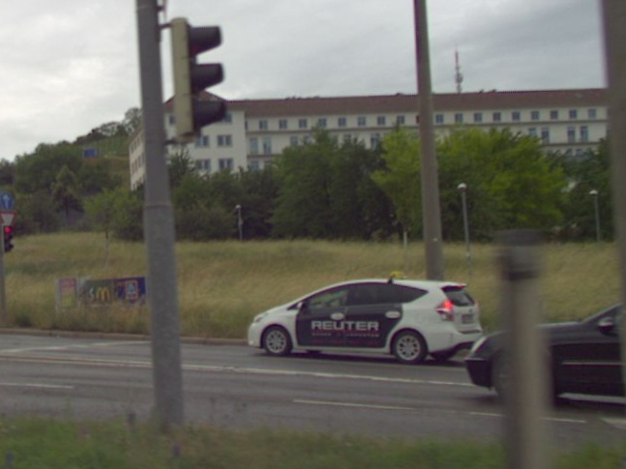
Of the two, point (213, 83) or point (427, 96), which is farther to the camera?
point (427, 96)

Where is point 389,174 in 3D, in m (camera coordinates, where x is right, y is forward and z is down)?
(2.98, 42.68, -2.45)

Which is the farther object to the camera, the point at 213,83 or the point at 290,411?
the point at 290,411

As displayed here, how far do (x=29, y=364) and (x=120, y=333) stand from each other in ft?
20.6

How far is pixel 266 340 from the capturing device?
20219 mm

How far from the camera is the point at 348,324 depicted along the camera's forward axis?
19.5 m

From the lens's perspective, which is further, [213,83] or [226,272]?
[226,272]

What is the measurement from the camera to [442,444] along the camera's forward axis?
9.17 metres

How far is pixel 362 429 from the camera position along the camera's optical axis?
9849 mm

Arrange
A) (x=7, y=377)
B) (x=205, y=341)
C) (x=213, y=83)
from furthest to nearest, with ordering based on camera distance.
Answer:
(x=205, y=341)
(x=7, y=377)
(x=213, y=83)

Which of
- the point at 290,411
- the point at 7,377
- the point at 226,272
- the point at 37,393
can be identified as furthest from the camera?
the point at 226,272

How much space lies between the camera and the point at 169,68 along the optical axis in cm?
705

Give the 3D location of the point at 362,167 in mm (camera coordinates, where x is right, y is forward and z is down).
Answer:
(3447, 77471, -4988)

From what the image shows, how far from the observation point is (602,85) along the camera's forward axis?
5864 millimetres

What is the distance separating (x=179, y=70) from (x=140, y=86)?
1.12 ft

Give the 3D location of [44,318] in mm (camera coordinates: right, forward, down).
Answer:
(-7612, 26888, 2361)

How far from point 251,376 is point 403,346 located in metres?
3.18

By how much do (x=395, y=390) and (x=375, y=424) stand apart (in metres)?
4.85

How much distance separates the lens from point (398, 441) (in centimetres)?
933

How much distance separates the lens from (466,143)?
7091cm

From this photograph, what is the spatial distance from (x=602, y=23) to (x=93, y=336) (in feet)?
71.9

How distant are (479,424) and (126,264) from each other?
49.0 m

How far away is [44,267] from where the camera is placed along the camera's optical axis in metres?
58.4
